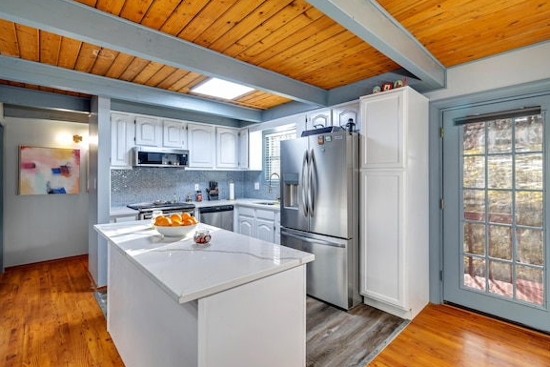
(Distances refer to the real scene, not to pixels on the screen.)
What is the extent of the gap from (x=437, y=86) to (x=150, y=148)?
353cm

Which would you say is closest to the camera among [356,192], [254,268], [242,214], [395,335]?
[254,268]

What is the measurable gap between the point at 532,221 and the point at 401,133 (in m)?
1.30

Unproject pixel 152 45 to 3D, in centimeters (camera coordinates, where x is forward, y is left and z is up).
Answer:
(198, 91, 103)

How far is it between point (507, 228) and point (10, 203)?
19.8 ft

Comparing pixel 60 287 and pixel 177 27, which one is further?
pixel 60 287

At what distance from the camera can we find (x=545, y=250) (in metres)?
2.38

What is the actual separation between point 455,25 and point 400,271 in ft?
6.69

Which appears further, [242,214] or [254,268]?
[242,214]

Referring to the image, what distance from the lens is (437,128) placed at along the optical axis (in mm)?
2879

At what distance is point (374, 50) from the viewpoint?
2.39 m

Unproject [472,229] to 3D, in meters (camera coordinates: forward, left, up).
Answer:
(2.76, -1.91, -0.44)

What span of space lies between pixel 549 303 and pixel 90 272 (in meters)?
4.91

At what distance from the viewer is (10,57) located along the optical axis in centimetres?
237

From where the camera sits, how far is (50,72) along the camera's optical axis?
261 cm

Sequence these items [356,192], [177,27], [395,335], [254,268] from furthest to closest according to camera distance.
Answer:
[356,192] > [395,335] > [177,27] > [254,268]

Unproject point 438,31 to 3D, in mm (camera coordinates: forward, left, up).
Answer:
(2070, -1219, 1134)

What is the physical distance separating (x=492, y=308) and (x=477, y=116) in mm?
1794

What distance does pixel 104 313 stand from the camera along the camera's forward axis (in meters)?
2.69

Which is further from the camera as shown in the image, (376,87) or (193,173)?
(193,173)

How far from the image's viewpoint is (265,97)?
3810 mm

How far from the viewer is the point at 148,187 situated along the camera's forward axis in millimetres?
4154

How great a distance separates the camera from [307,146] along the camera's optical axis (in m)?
3.06
